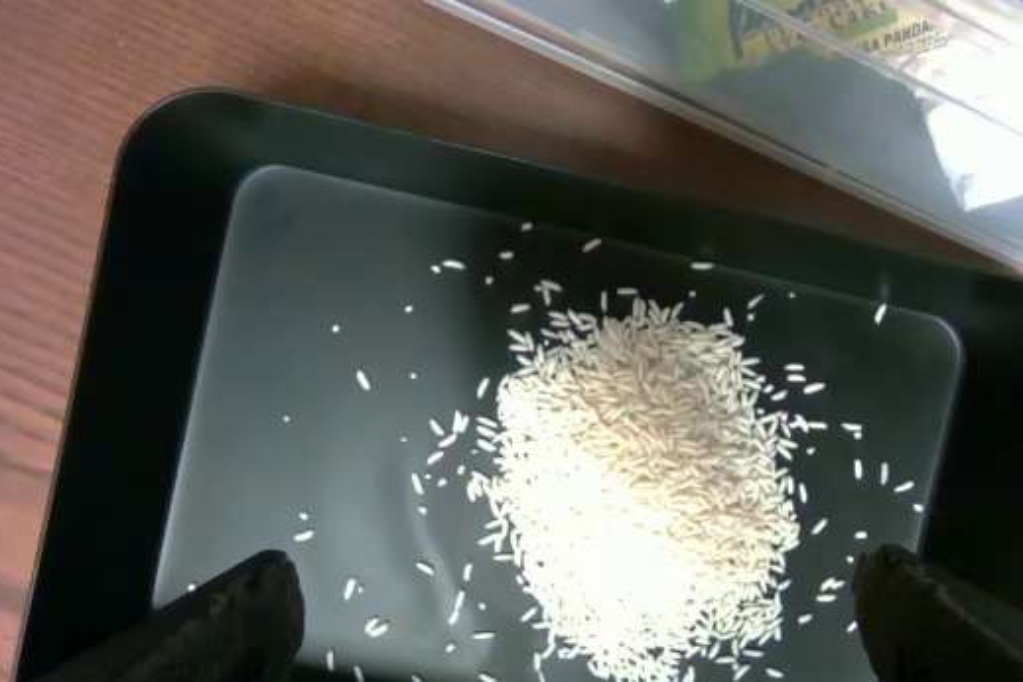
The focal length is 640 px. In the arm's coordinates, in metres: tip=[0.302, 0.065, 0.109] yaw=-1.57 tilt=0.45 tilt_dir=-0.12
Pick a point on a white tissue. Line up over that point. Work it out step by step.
White tissue: at (1014, 148)
Going straight down, the gripper lands at: (548, 453)
Error right in the image ≈ 0.136 m
Error up in the image ≈ 0.096 m
Image right, in the arm's axes = (cos(yaw), sin(yaw)) = (cos(-1.57), sin(-1.57)) = (0.001, -1.000)
Image up, in the arm's axes = (-sin(yaw), cos(yaw)) = (1.000, 0.001)
Move = error right · image right + error up · image up = 0.136 · (0.001, -1.000) + 0.096 · (1.000, 0.001) = (0.096, -0.136) m
Target = tip + move = (0.302, 0.065) + (0.096, -0.136) = (0.398, -0.071) m
Length of the move = √(0.096² + (-0.136)²) = 0.166 m
Lined up before the move (within 0.02 m)? 0.166 ≥ 0.02, so no
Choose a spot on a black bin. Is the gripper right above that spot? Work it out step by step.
Black bin: at (136, 296)
Going straight down, the gripper lands at: (548, 453)
Error right in the image ≈ -0.117 m
Error up in the image ≈ 0.048 m
Image right, in the arm's axes = (cos(yaw), sin(yaw)) = (cos(-1.57), sin(-1.57)) = (0.001, -1.000)
Image up, in the arm's axes = (-sin(yaw), cos(yaw)) = (1.000, 0.001)
Move = error right · image right + error up · image up = -0.117 · (0.001, -1.000) + 0.048 · (1.000, 0.001) = (0.048, 0.117) m
Target = tip + move = (0.302, 0.065) + (0.048, 0.117) = (0.350, 0.182) m
Length of the move = √(0.048² + 0.117²) = 0.126 m
Lined up (within 0.02 m)? 0.126 ≥ 0.02, so no
